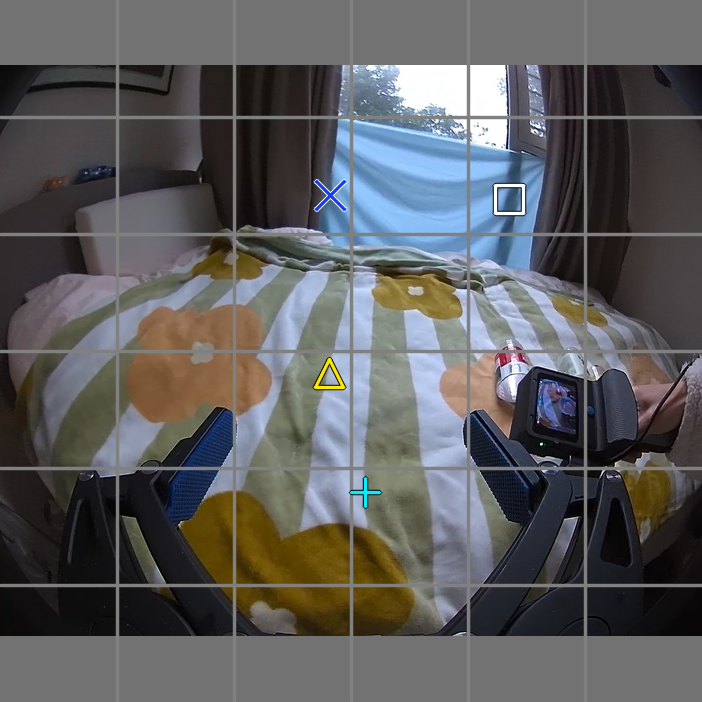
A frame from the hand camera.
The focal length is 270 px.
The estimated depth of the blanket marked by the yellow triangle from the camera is 40.9 centimeters.
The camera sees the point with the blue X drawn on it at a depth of 104.6 centimeters.
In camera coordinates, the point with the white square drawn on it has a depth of 100.3 centimeters.
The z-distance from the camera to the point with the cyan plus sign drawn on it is 25.1 centimeters.
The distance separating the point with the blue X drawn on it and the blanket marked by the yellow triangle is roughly 92.2 centimeters.
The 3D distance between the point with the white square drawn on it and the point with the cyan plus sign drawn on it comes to 133.6 centimeters.
